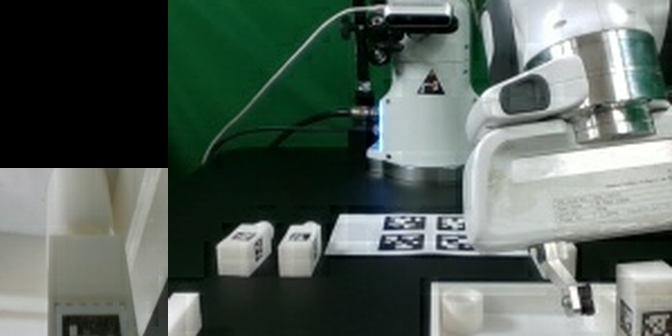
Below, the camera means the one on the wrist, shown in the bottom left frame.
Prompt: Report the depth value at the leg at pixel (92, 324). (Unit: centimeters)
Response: 8.7cm

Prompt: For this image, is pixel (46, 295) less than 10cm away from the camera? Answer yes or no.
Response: no

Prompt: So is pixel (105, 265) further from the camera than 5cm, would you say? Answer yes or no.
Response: yes

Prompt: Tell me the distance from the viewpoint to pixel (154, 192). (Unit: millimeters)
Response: 106mm

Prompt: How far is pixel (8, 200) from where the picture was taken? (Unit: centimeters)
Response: 13.1cm

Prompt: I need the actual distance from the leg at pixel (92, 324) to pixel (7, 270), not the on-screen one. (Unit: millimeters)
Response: 62mm

